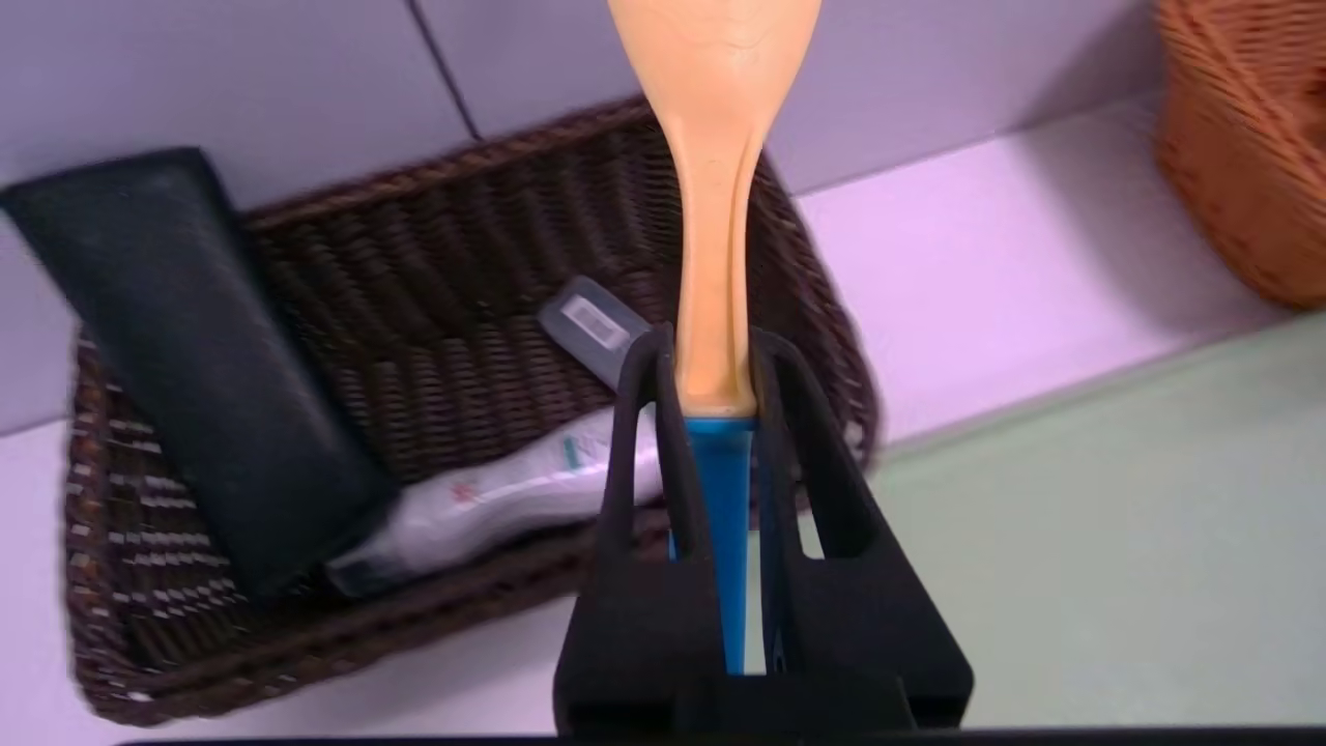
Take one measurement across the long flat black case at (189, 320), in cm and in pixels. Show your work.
True size: about 17.4 cm
Endpoints: (91, 165), (337, 553)
Size in pixels = sqrt((337 - 91)^2 + (553 - 165)^2) = 459 px
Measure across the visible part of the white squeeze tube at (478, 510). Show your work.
True size: about 3.5 cm
Endpoints: (461, 469), (493, 545)
Size in pixels = sqrt((493 - 461)^2 + (545 - 469)^2) = 82 px
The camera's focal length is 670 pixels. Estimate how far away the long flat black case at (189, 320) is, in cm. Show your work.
Distance from the camera = focal length * true size / size in pixels = 670 * 17.4 / 459 = 25.4 cm
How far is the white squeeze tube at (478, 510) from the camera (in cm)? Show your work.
Distance from the camera = focal length * true size / size in pixels = 670 * 3.5 / 82 = 28.6 cm
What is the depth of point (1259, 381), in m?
0.32
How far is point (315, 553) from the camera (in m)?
0.26
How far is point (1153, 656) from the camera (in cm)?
27.5
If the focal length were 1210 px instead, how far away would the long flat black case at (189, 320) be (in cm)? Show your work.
Distance from the camera = focal length * true size / size in pixels = 1210 * 17.4 / 459 = 45.9 cm
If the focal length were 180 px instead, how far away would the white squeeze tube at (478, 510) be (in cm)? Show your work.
Distance from the camera = focal length * true size / size in pixels = 180 * 3.5 / 82 = 7.7 cm
